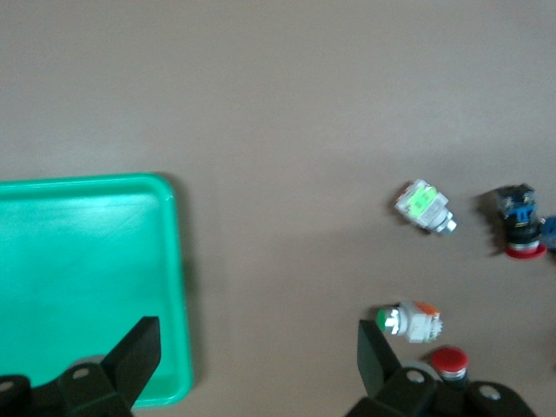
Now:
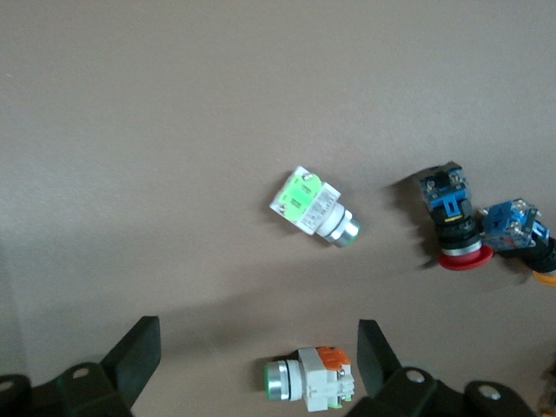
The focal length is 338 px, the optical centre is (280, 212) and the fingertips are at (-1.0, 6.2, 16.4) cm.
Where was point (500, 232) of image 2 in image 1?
[554, 235]
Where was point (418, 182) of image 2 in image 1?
[498, 195]
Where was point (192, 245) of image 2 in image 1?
[339, 226]
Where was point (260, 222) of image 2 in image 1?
[385, 214]
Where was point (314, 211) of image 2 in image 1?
[430, 211]
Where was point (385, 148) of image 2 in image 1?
[476, 170]
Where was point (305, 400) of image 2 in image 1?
[408, 332]
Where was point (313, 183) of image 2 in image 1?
[431, 192]
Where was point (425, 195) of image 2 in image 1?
[502, 206]
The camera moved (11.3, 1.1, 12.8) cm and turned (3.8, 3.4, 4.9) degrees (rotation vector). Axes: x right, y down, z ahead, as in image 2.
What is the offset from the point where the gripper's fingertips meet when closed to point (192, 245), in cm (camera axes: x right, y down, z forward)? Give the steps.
Match in image 1: (339, 226)
Lens distortion: small
With the camera's turn undone = (339, 226) rotated by (-3.8, -3.4, -4.9) degrees = (321, 244)
Disparity in x = 321 - 192 = 129 px
Pixels from centre = 321 - 280 = 41 px
Depth = (focal length * move right - pixels from centre * move ahead) / disparity = (338 * 11.3 - 41 * 12.8) / 129 = (3819.4 - 524.8) / 129 = 3294.6 / 129 = 25.5 cm
Right of the camera = (x - centre x) * depth / focal length = (192 - 280) * 25.5 / 338 = -6.6 cm
Down from the camera = (y - centre y) * depth / focal length = (245 - 212) * 25.5 / 338 = 2.5 cm
From the fingertips = (right, down, depth) - fingertips = (-6.6, 2.5, 25.5) - (-1.0, 6.2, 16.4) = (-5.6, -3.7, 9.1) cm
Between the fingers? no
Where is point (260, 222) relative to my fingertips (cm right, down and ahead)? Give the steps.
Match in image 1: (385, 214)
Lens distortion: small
With the camera's turn undone = (385, 214) rotated by (-3.8, -3.4, -4.9) degrees = (364, 228)
Disparity in x = 364 - 260 = 104 px
Pixels from centre = 364 - 280 = 84 px
Depth = (focal length * move right - pixels from centre * move ahead) / disparity = (338 * 11.3 - 84 * 12.8) / 104 = (3819.4 - 1075.2) / 104 = 2744.2 / 104 = 26.4 cm
Right of the camera = (x - centre x) * depth / focal length = (260 - 280) * 26.4 / 338 = -1.6 cm
Down from the camera = (y - centre y) * depth / focal length = (222 - 212) * 26.4 / 338 = 0.8 cm
From the fingertips = (right, down, depth) - fingertips = (-1.6, 0.8, 26.4) - (-1.0, 6.2, 16.4) = (-0.6, -5.4, 10.0) cm
Between the fingers? no
